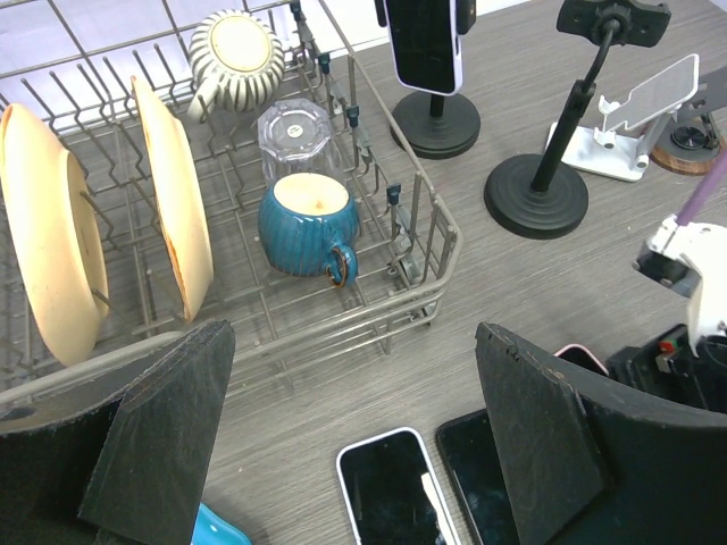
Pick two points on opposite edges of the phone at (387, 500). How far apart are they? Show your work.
Physical size: about 7.5 cm
Endpoints: (348, 514), (437, 483)
Size in the image = sqrt((437 - 348)^2 + (514 - 483)^2) = 94 px
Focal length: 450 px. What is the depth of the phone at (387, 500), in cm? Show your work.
Depth = focal length * physical size / size in the image = 450 * 7.5 / 94 = 35.9 cm
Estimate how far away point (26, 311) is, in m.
0.43
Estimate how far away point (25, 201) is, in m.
0.26
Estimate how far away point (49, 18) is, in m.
0.49
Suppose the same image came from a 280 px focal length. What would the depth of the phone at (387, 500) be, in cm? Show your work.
Depth = focal length * physical size / size in the image = 280 * 7.5 / 94 = 22.3 cm
